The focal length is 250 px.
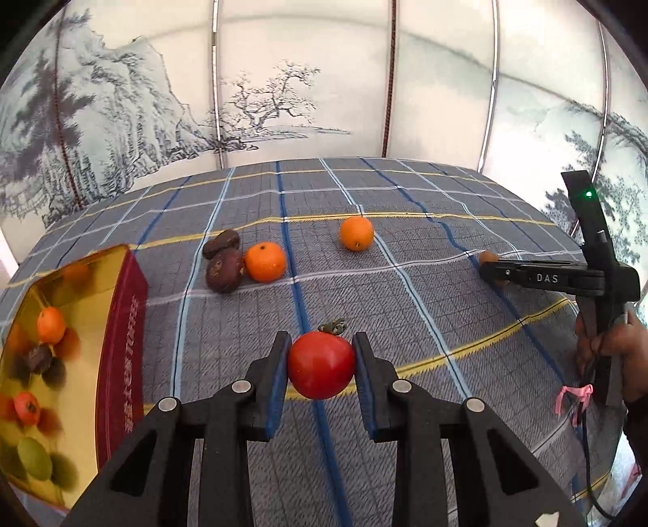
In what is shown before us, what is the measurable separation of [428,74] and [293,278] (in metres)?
0.801

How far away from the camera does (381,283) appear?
228mm

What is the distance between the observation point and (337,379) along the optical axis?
0.094 meters

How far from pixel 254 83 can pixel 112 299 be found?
0.632 m

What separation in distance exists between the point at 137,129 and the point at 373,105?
0.672 metres

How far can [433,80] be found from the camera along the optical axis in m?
0.561

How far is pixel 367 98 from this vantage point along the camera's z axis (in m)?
0.582

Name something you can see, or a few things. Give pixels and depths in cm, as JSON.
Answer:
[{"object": "round red tomato", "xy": [321, 365], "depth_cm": 9.3}, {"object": "tangerine", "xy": [265, 262], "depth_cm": 21.1}, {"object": "red-walled gold tin", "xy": [121, 324], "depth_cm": 13.6}]

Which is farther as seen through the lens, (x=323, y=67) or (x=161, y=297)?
(x=323, y=67)

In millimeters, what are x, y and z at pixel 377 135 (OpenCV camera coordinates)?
(168, -429, 667)

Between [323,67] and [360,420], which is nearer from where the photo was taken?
[360,420]

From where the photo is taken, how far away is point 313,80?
523 millimetres

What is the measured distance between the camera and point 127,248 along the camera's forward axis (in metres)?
0.183

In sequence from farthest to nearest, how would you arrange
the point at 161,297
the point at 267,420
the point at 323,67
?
the point at 323,67 > the point at 161,297 > the point at 267,420

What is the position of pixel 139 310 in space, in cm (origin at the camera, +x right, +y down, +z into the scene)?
(-16.2, 3.1, 17.7)

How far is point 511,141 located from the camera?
25.79 inches

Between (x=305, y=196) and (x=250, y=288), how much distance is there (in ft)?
0.690

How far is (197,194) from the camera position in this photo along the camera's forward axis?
1.295ft
